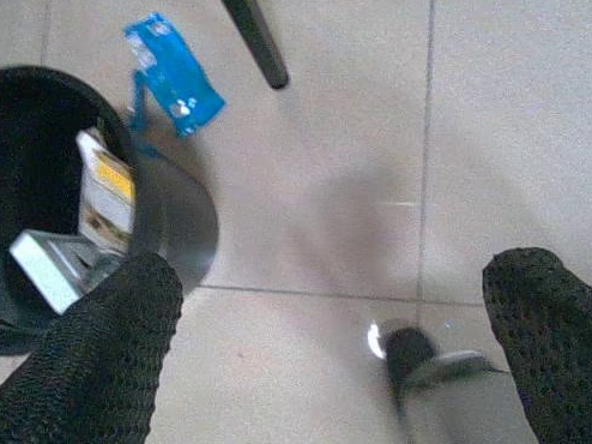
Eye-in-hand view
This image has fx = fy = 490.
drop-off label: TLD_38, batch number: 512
Can you tell me whether the tiled floor @ x=315, y=196 or the pale box @ x=50, y=265 is closer to the camera? Reply in plain English.
=> Comparing how far the tiled floor @ x=315, y=196 and the pale box @ x=50, y=265 are from the camera, the nearer is the pale box.
Answer this for the image: the spot at x=146, y=241 closer to the camera than the spot at x=354, y=21?
=> Yep.
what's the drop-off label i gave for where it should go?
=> TLD_38
Please tell me the depth of the black bench leg @ x=246, y=21 as seen from the camera. [mm] Reply in plain English.
=> The distance between the camera and the black bench leg @ x=246, y=21 comes out to 448 mm.
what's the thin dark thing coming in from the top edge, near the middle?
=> a dark leg, maybe from furniture
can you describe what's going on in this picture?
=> the camera is looking down at a pale tiled floor, with a dark bin on the left that has some packaging in it and a blue wrapper lying beside it. two black textured gripper fingers poke in from the bottom corners. there's also a dark leg at the top and a blurry object near the bottom.
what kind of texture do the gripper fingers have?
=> a bumpy, dimpled texture
What's the spatial distance between the black bench leg @ x=246, y=21 and the yellow-and-white carton @ x=106, y=189 (mm)? Reply in plain English.
=> A straight line from the black bench leg @ x=246, y=21 to the yellow-and-white carton @ x=106, y=189 would be 198 mm long.
